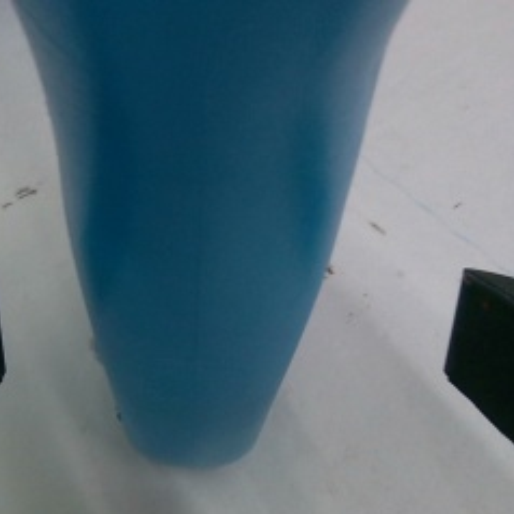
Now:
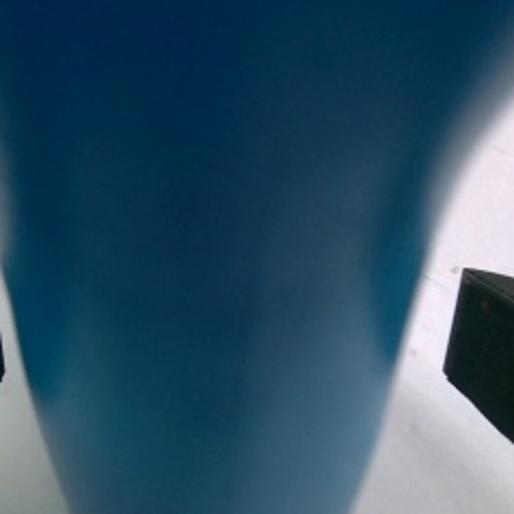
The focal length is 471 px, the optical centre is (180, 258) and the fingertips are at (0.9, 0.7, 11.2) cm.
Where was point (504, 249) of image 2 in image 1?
[508, 190]
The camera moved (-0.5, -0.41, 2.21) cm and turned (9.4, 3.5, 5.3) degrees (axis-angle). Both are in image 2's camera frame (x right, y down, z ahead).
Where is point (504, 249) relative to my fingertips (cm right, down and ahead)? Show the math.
In image 1: (508, 190)
Lens distortion: small
With the camera's turn undone = (508, 190) rotated by (-9.4, -3.5, -5.3) degrees = (459, 242)
Disparity in x = 459 - 504 = -45 px
Pixels from centre = 459 - 180 = 279 px
Depth = (focal length * move right - pixels from centre * move ahead) / disparity = (471 * (-0.5) - 279 * 2.21) / (-45) = (-235.5 - 616.59) / (-45) = -852.09 / (-45) = 18.9 cm
Right of the camera = (x - centre x) * depth / focal length = (504 - 180) * 18.9 / 471 = 13.0 cm
Down from the camera = (y - centre y) * depth / focal length = (249 - 258) * 18.9 / 471 = -0.4 cm
Offset = (right, down, depth) - fingertips = (13.0, -0.4, 18.9) - (0.9, 0.7, 11.2) = (12.1, -1.1, 7.7) cm
Between the fingers? no
